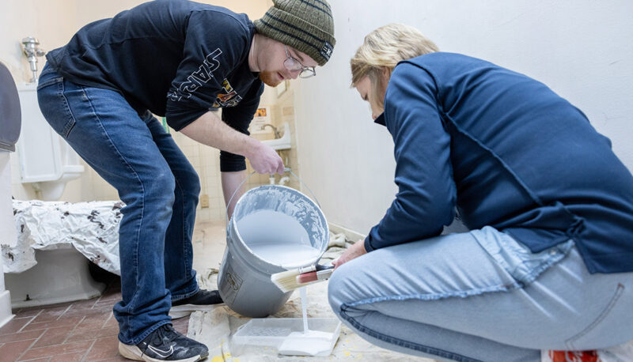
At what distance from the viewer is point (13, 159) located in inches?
95.7

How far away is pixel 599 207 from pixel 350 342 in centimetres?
78

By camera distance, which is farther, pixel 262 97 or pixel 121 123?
pixel 262 97

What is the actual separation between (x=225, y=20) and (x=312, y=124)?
92.8 inches

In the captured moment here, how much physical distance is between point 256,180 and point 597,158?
4.35 meters

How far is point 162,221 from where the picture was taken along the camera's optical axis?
118 cm

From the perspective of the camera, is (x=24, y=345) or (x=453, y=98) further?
(x=24, y=345)

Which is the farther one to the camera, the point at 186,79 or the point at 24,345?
the point at 24,345

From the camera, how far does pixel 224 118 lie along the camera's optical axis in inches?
62.4

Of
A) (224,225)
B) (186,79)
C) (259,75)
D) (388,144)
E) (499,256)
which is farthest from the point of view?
(224,225)

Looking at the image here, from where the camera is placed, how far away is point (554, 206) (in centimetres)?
66

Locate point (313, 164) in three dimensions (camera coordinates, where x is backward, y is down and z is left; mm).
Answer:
(-3572, -136, 23)

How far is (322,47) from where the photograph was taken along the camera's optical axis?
4.12 ft

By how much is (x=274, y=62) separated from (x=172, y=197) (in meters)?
0.50

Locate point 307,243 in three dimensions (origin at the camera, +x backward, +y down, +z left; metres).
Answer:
(-1.49, 0.22, 0.03)

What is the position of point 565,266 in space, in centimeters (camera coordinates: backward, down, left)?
(-66, 13, -38)

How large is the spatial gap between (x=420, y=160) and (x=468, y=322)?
0.30 m

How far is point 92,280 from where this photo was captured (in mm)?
2068

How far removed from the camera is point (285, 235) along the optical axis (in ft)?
5.01

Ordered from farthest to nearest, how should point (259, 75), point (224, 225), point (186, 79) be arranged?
point (224, 225)
point (259, 75)
point (186, 79)

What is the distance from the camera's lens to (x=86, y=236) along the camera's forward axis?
1833mm

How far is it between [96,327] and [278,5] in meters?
1.28

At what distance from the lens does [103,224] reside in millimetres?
1859
